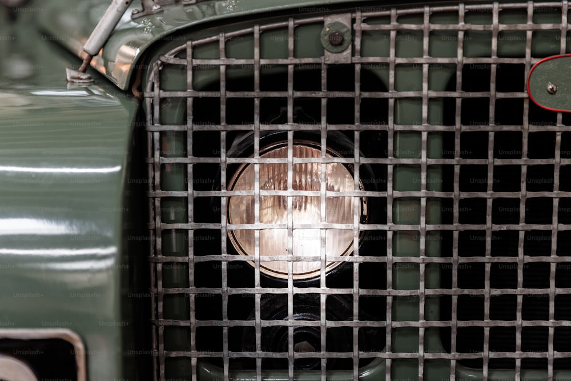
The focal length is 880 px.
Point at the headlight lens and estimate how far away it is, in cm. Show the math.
Pixel: (298, 209)
Endpoints: (229, 232), (364, 199)
Size in pixels = √((364 - 229)² + (232 - 199)²) = 139 px
Actual size ≈ 13.4 cm
Depth = focal length · actual size / size in pixels = 880 · 13.4 / 139 = 84.8 cm
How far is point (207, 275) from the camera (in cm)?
89.5
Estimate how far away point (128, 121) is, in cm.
78.4
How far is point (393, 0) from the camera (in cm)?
80.6
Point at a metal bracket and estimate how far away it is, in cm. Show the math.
Pixel: (337, 38)
Endpoints: (337, 63), (338, 14)
Size in pixels = √((338 - 337)² + (63 - 14)²) = 49 px
Actual size ≈ 4.5 cm
Depth = focal length · actual size / size in pixels = 880 · 4.5 / 49 = 80.8 cm
